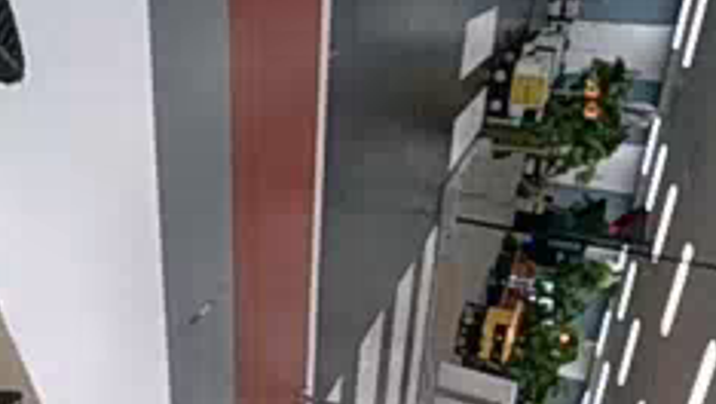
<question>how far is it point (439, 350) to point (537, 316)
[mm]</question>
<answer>3175 mm</answer>
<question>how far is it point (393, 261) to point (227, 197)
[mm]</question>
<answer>2905 mm</answer>
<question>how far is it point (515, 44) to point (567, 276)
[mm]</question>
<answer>3883 mm</answer>
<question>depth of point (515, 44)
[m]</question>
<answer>9.941 m</answer>
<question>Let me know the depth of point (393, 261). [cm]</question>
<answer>520.1 cm</answer>
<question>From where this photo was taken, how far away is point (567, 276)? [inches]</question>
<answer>441.4 in</answer>
